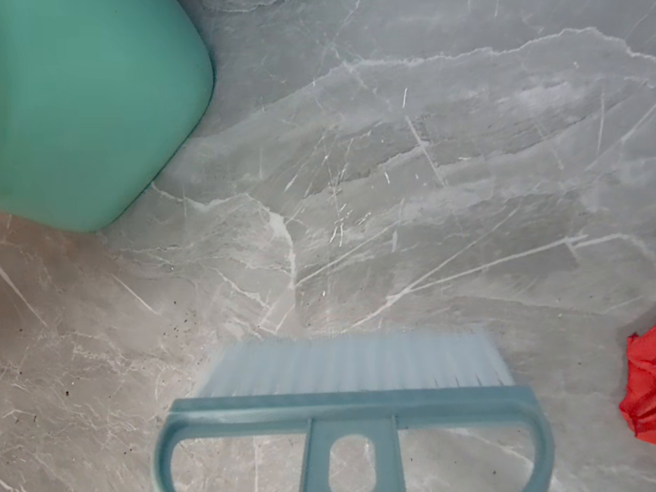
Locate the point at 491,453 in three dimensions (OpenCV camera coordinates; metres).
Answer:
(0.073, 0.087, 0.200)

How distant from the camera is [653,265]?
19.1 cm

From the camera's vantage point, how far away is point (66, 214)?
359 millimetres

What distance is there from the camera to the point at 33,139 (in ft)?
0.996

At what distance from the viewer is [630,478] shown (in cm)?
17.2

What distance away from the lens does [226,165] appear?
343 mm

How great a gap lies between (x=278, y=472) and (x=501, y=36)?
25.4 cm

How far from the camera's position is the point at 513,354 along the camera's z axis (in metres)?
0.208

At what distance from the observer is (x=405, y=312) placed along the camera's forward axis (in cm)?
24.2

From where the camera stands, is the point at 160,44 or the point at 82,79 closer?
the point at 82,79

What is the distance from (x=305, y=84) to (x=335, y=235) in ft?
0.358

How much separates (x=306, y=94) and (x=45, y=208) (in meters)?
0.199

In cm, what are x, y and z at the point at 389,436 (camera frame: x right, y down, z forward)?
(1.5, 4.3, 11.0)

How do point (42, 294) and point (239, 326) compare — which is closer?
point (239, 326)

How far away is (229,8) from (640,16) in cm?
29.2

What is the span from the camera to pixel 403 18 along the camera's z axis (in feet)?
0.991

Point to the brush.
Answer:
(352,375)

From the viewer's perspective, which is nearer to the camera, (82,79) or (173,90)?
(82,79)
